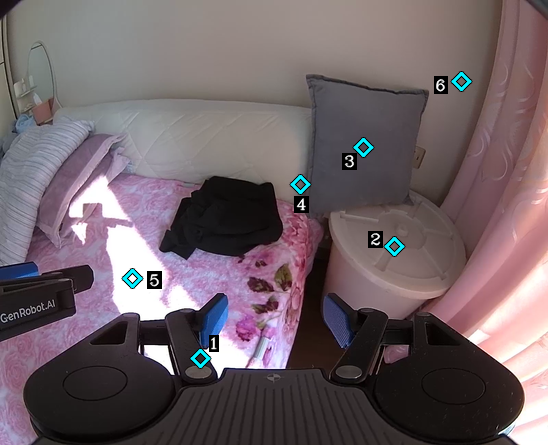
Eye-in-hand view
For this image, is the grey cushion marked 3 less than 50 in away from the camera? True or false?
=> True
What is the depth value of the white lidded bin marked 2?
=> Approximately 29.6 in
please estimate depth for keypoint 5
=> Approximately 25.6 in
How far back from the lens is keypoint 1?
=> Approximately 2.5 in
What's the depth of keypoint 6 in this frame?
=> Approximately 23.8 in
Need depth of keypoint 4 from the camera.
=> Approximately 33.0 in
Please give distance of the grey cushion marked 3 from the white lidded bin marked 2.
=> Approximately 12.8 in
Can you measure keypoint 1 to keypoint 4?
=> Approximately 31.9 in
